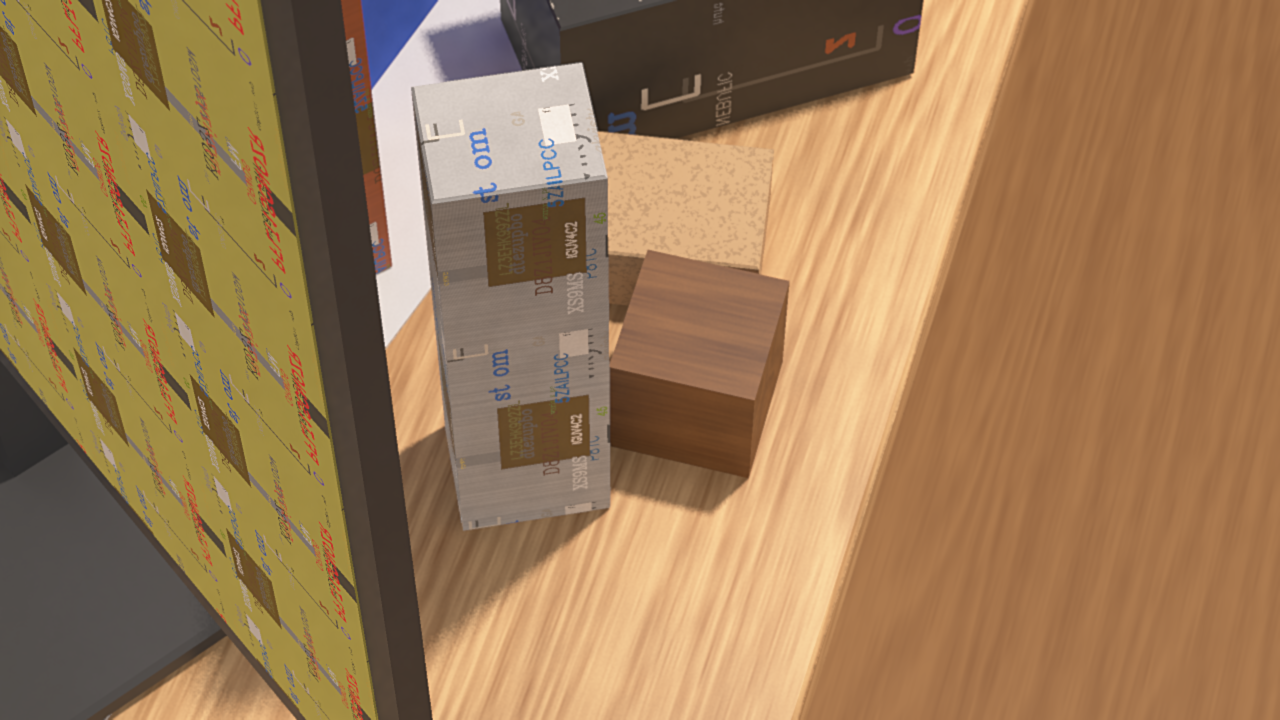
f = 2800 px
[request] Depth check: which is nearer the camera, the surface at [725, 411] or the surface at [149, 502]?
[reply] surface at [149, 502]
[request] Distance of the cube at [697, 363] from the lens (centimeters)? Round it.
[reply] 85
[request] what is distance of the box at [519, 290] to the camera
(in centimeters) Round it.
[reply] 76
[request] Does the camera see the surface at [819, 64] at a greater distance than the surface at [368, 639]? Answer yes or no.
[reply] yes
[request] what depth is the surface at [89, 485] at
(in centimeters) Round it.
[reply] 86
[request] please estimate depth for the surface at [563, 463]
(in centimeters) Round it.
[reply] 84
[request] Camera-to-surface at [17, 421] range (centimeters)? Round it.
[reply] 84
